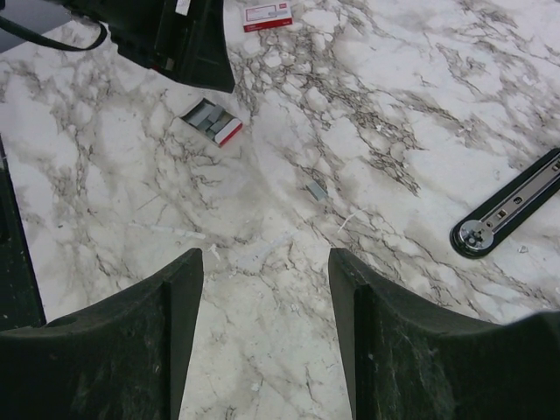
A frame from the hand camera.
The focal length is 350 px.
how far ahead of the gripper tips is the small box at [208, 118] along its axis
Answer:
Roughly 267 mm ahead of the tips.
